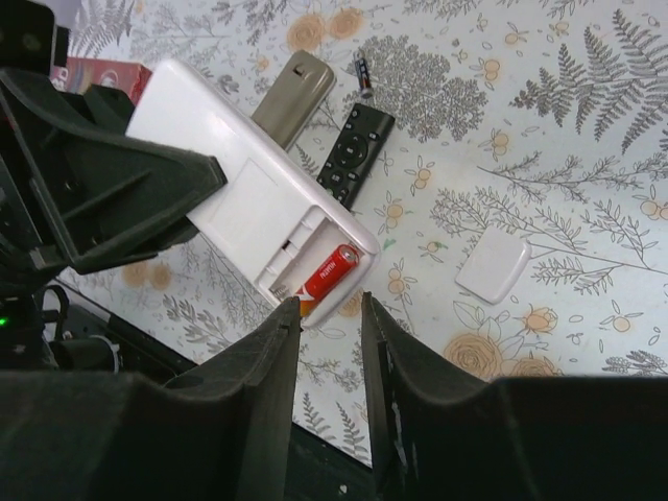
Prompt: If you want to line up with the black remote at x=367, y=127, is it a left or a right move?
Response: Right

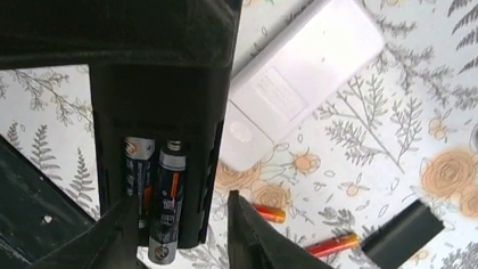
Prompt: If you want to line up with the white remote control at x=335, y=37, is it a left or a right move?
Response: Right

